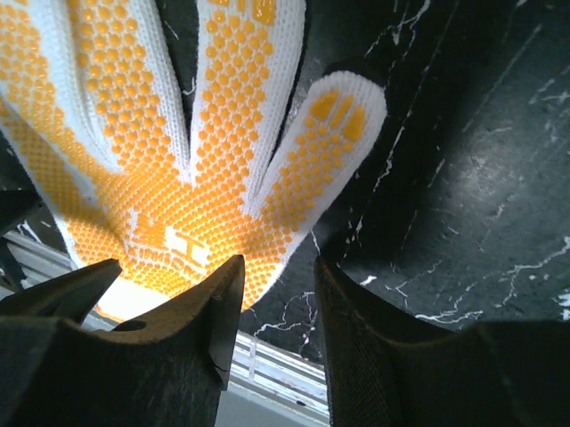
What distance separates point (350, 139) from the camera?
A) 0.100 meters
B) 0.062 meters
A)
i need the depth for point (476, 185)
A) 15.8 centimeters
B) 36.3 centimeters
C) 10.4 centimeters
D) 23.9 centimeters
C)
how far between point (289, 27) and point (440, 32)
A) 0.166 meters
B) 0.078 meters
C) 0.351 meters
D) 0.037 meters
D)
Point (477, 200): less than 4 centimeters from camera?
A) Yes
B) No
B)
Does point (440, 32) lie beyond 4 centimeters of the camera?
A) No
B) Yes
B)
